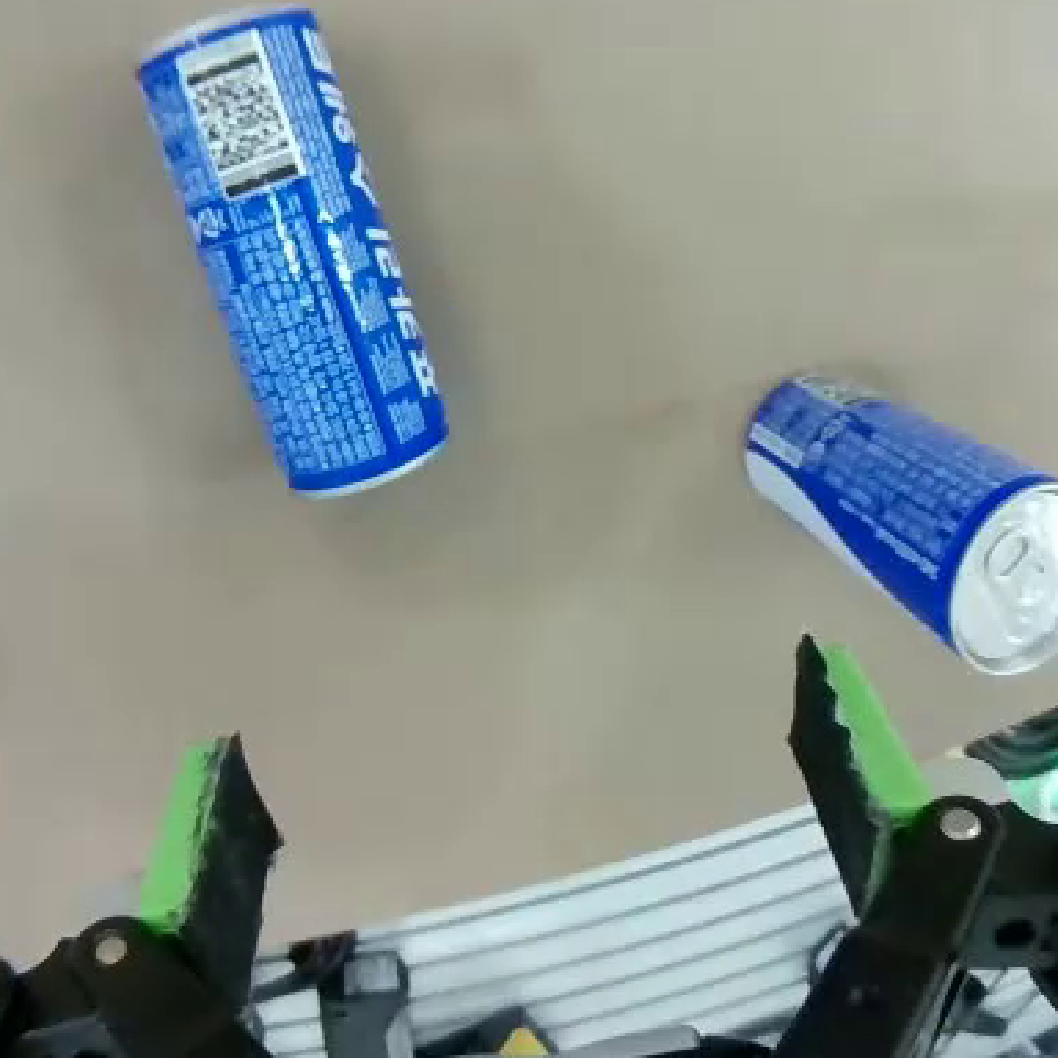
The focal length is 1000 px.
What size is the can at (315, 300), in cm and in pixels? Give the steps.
Physical span ≈ 13.3 cm
Opposite edges: (214, 16), (381, 483)
Apparent span = √((381 - 214)² + (483 - 16)²) = 496 px
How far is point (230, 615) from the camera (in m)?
0.332
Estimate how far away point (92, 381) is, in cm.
30.3
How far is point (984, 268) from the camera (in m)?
0.334
